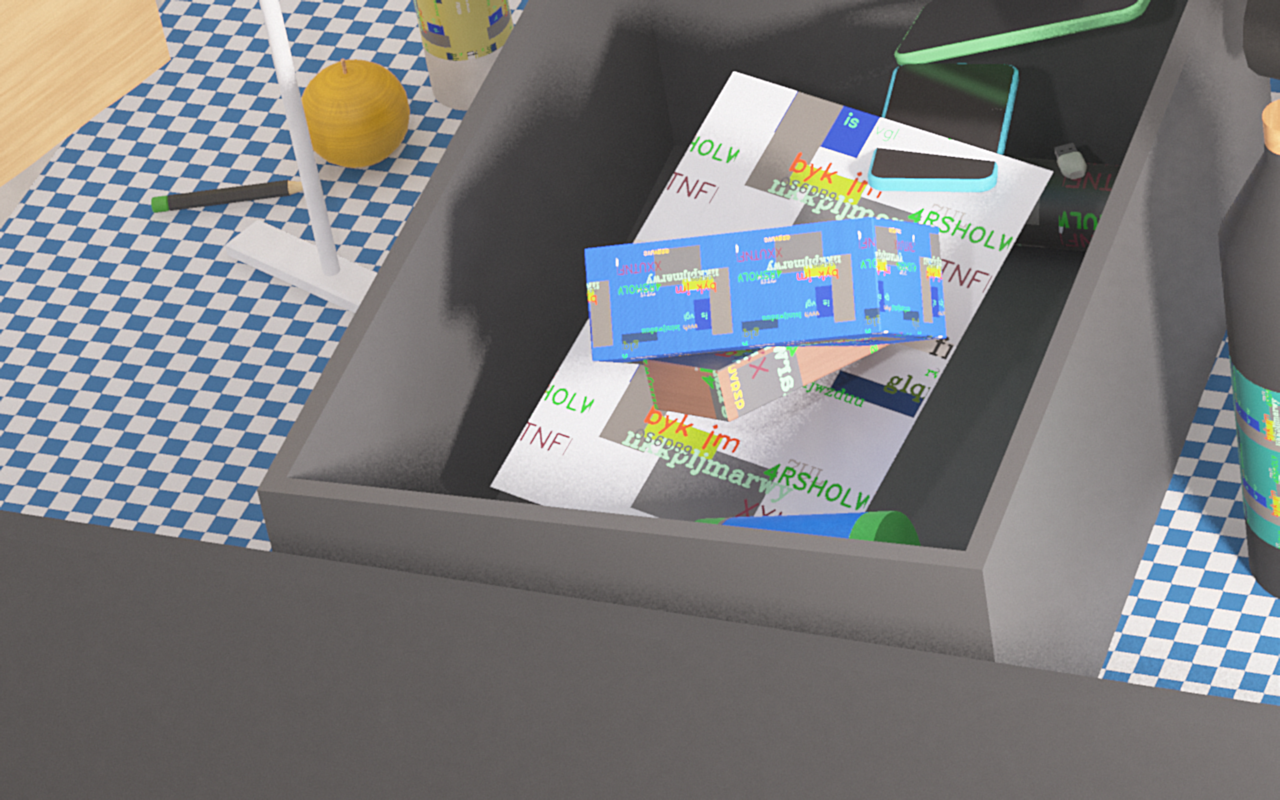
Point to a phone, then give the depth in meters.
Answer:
[951, 115], 3.038 meters

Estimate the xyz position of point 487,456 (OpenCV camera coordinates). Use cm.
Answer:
(-8.9, 3.3, 307.1)

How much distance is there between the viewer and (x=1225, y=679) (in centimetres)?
288.8

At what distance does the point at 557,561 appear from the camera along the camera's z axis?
9.020ft

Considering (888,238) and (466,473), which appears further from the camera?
(466,473)

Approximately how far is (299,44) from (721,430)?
66.2 centimetres

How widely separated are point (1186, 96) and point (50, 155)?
1950 millimetres

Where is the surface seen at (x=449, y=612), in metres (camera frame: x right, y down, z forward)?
(-0.096, 0.107, 2.643)

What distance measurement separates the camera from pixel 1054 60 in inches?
125.64

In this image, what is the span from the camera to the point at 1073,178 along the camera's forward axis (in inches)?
124.26

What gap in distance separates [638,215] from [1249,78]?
0.406 metres

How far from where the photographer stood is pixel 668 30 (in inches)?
128.84

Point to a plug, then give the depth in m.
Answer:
(1070,161), 3.160 m

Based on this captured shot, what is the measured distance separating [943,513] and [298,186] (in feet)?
1.798

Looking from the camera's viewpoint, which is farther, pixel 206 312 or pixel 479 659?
pixel 206 312

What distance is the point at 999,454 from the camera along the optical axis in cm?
305.7

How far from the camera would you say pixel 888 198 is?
2.989 m

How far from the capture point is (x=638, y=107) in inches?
128.41
